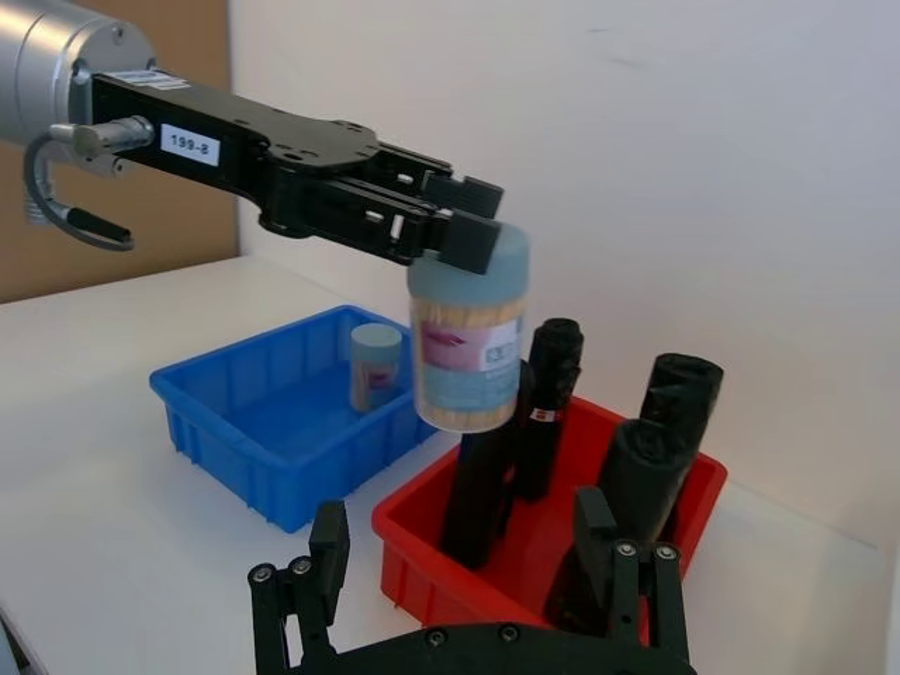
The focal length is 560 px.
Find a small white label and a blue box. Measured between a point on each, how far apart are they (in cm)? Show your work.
Small white label: at (179, 141), depth ~ 19.4 cm
Blue box: at (260, 414), depth ~ 54.1 cm
Offset in the image plane ~ 16.9 cm
Depth offset = 54.1 - 19.4 = 34.7 cm
Total distance = sqrt(offset in the image plane**2 + depth offset**2) = sqrt(16.9**2 + 34.7**2) = 38.6 cm
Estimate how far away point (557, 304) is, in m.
0.604
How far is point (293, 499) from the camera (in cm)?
39.7
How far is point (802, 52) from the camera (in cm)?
41.0
